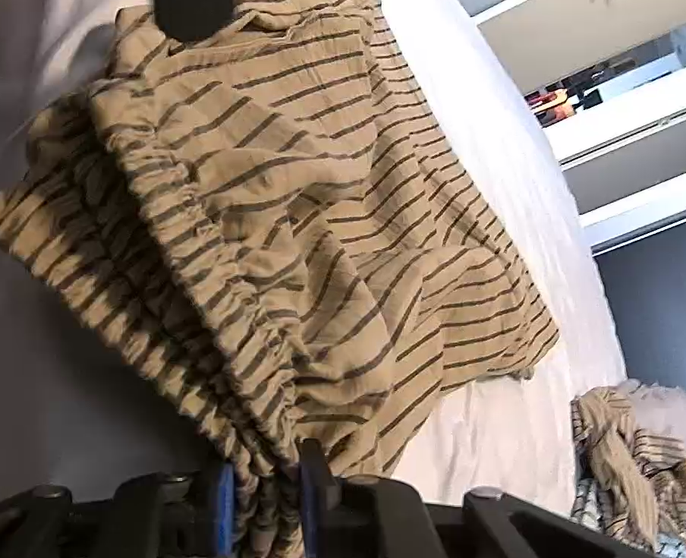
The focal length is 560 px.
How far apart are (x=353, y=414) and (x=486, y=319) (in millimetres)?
199

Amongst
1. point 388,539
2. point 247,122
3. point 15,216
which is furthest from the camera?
point 247,122

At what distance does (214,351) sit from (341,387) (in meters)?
0.047

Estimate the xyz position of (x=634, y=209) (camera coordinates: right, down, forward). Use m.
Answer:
(1.379, -0.341, 2.447)

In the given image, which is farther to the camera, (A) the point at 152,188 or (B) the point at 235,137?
(B) the point at 235,137

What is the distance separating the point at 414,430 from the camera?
0.260 m

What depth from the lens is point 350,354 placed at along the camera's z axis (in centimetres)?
17.2

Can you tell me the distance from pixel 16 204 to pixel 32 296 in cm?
4.7

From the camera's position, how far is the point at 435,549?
7.3cm

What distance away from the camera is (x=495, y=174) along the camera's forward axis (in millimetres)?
731

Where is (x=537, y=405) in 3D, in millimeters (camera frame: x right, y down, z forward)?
(197, 122, 543)

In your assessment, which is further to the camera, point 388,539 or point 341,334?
point 341,334

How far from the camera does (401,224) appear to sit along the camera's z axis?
0.311 meters

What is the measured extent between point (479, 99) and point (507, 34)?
176.2 cm

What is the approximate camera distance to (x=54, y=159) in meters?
0.128

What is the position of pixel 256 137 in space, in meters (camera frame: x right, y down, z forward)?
(-0.028, -0.048, 0.188)

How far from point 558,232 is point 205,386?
107.4 cm

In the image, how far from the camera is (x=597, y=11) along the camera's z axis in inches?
87.63

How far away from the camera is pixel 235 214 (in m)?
0.176

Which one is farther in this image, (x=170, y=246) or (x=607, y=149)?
(x=607, y=149)

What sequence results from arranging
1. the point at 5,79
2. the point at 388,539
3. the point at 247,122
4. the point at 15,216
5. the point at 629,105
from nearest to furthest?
the point at 388,539 < the point at 15,216 < the point at 247,122 < the point at 5,79 < the point at 629,105

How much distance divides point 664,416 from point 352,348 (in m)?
0.979

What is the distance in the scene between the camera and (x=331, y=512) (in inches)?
3.76
